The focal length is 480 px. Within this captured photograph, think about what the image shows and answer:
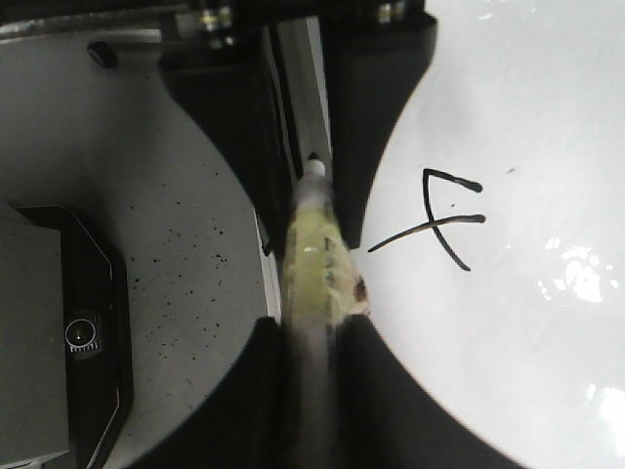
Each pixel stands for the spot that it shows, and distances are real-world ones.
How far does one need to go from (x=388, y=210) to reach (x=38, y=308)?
664mm

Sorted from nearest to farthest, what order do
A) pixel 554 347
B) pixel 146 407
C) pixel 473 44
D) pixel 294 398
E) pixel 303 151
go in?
pixel 294 398 < pixel 554 347 < pixel 473 44 < pixel 303 151 < pixel 146 407

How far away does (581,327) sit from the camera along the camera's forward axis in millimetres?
220

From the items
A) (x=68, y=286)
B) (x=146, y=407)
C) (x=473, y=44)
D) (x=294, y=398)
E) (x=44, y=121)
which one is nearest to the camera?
(x=294, y=398)

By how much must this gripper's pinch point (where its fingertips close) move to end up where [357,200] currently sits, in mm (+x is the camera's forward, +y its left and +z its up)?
(20, -11, 39)

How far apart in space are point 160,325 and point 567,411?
90.7cm

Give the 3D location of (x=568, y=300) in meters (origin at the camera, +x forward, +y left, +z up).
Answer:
(0.224, -0.117, -0.035)

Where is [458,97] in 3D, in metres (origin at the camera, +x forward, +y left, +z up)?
(0.261, -0.077, 0.069)

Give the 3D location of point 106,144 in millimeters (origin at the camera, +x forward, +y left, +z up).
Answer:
(1079, 470, 180)

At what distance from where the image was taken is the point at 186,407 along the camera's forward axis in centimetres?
98.6

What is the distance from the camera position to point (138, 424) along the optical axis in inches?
37.53

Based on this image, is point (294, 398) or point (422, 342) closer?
point (294, 398)

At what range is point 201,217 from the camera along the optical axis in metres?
1.089

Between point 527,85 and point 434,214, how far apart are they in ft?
0.260

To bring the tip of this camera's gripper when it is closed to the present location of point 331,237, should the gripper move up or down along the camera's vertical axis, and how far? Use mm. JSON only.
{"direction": "up", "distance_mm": 28}

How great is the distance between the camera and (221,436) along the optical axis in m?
0.068

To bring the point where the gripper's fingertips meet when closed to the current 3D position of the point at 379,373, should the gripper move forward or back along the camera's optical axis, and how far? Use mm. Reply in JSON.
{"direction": "back", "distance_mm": 31}

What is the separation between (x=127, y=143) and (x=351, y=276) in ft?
3.529

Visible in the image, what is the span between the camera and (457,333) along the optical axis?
0.826 ft

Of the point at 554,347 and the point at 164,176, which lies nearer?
the point at 554,347

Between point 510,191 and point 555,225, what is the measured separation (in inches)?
1.04

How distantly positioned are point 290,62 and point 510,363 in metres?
0.231

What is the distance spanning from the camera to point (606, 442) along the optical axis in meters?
0.210

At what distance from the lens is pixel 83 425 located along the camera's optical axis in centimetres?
81.5

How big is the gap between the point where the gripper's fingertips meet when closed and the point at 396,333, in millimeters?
164

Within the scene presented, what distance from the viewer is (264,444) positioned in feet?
0.222

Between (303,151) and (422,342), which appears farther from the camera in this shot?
(303,151)
